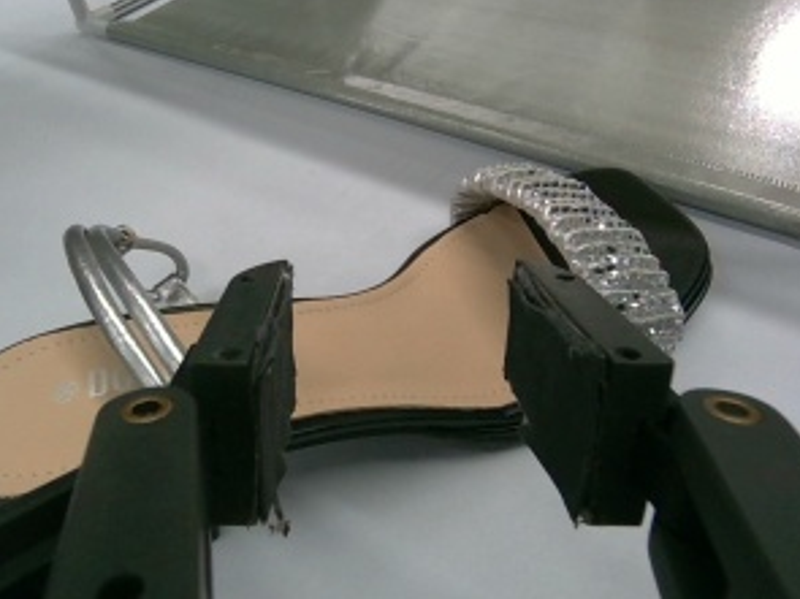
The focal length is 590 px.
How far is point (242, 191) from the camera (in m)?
0.28
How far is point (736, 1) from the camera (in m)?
0.36
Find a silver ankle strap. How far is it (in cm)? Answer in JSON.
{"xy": [606, 253], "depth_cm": 16.4}
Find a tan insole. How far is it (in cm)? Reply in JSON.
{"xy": [397, 345], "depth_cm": 17.8}
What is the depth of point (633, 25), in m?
0.35
